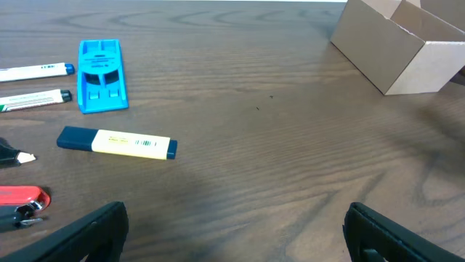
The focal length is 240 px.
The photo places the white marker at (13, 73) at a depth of twenty-nine centimetres.
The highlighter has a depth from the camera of twenty-three centimetres.
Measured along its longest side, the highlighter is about twelve centimetres.
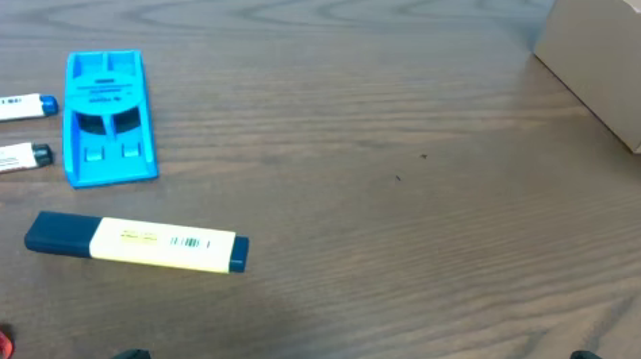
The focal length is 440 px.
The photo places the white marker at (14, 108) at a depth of thirty-one centimetres.
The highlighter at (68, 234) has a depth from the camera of twenty-four centimetres.
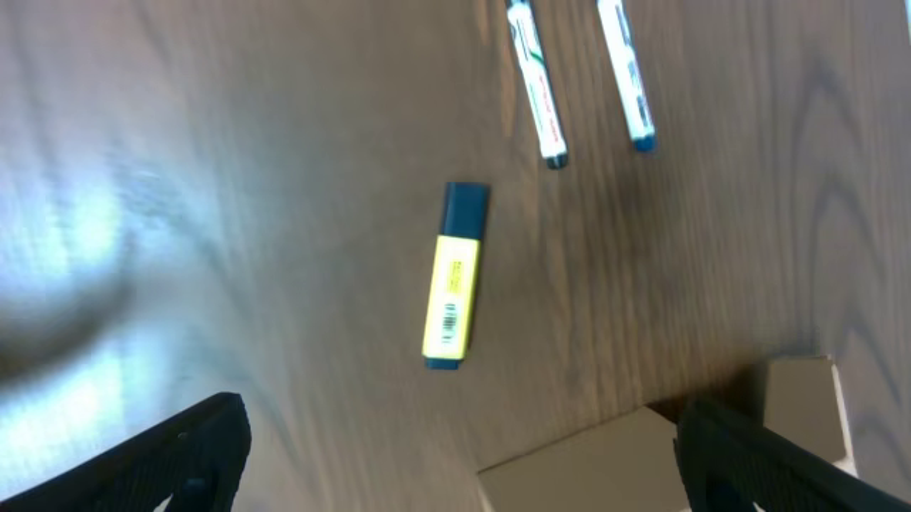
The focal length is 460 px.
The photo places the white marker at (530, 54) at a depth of twenty-eight centimetres.
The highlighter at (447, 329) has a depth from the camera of twenty-eight centimetres.
